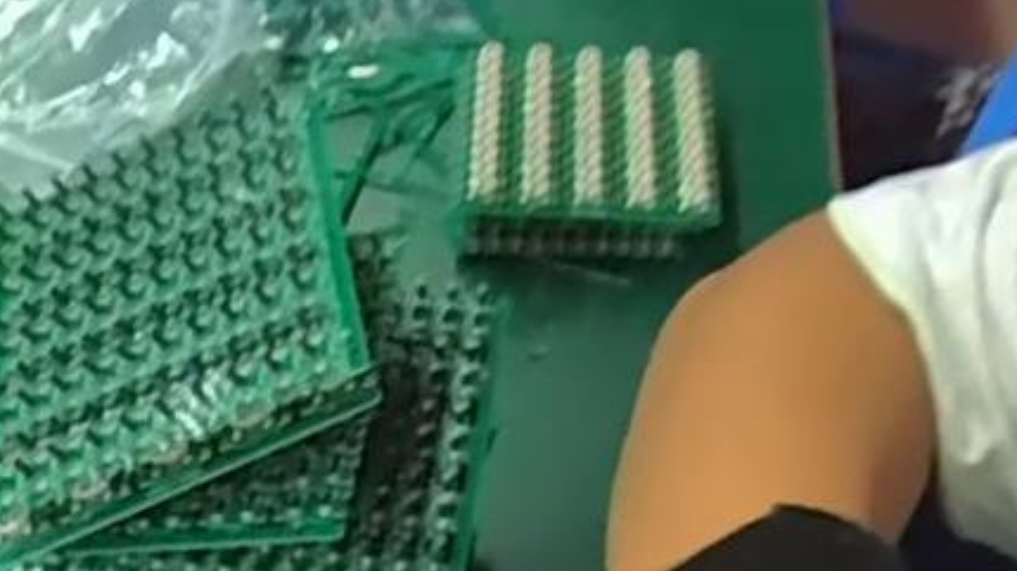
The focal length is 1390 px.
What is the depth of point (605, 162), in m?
0.485
